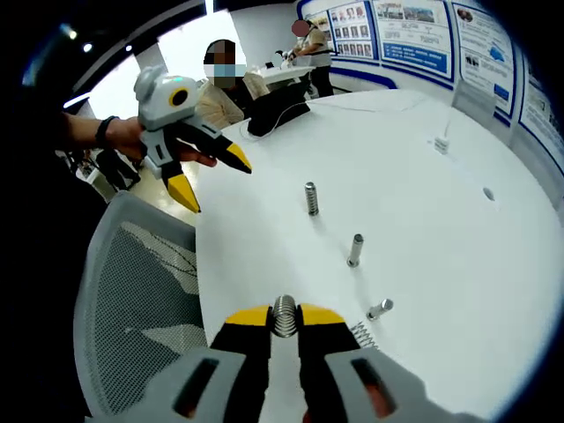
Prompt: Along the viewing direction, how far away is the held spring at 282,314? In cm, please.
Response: 10.1 cm

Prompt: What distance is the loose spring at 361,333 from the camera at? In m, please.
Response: 0.167 m

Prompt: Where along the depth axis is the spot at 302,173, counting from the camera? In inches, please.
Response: 14.0 in

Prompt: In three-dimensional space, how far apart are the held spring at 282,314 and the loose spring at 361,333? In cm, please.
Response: 13.1 cm

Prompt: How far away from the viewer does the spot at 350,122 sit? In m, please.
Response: 0.463 m

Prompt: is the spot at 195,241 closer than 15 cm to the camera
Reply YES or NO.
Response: NO

